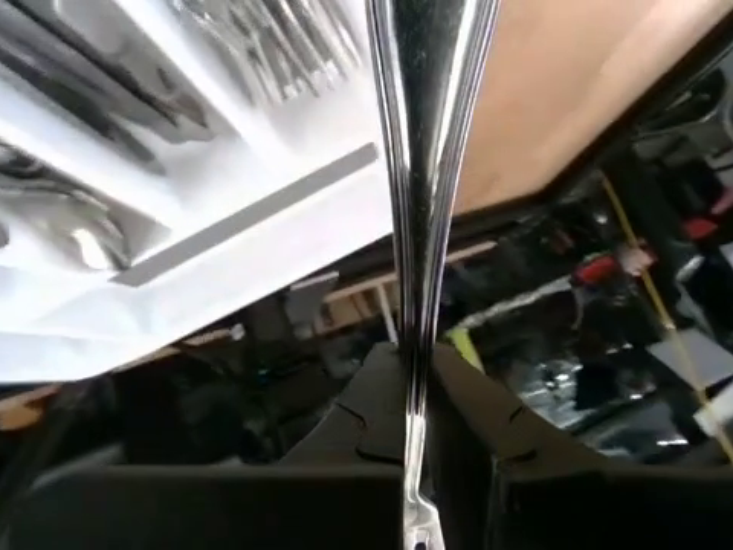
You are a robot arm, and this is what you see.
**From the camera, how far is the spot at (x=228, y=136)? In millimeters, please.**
240mm

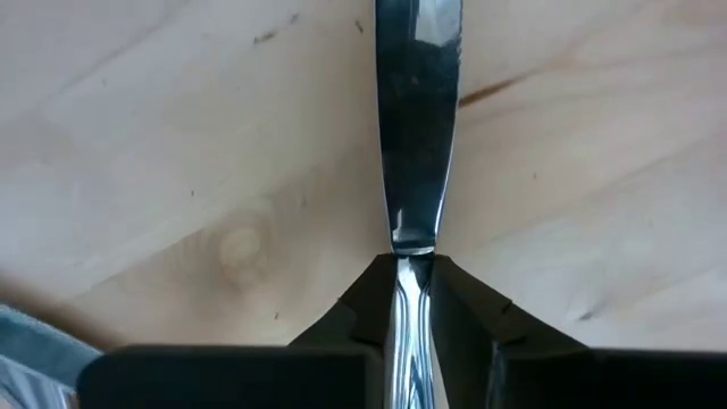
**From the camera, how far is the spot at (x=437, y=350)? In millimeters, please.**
90mm

